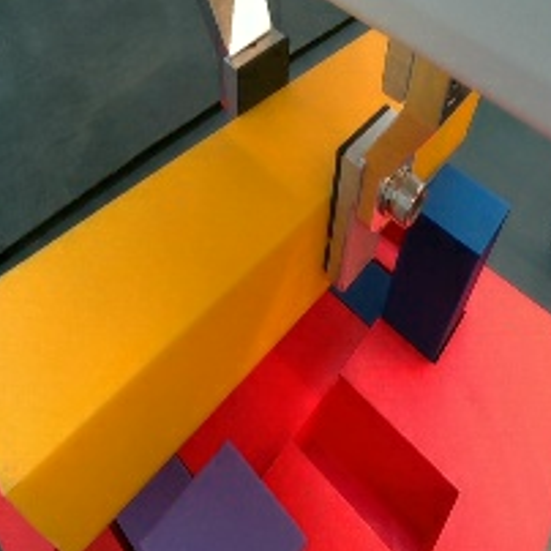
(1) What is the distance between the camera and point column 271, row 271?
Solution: 4.3 inches.
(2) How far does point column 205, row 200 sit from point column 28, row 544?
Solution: 4.7 inches.
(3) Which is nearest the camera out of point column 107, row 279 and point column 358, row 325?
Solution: Point column 107, row 279.
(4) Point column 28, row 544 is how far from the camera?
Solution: 5.9 inches.
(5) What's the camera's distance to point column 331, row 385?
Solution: 8.0 inches.
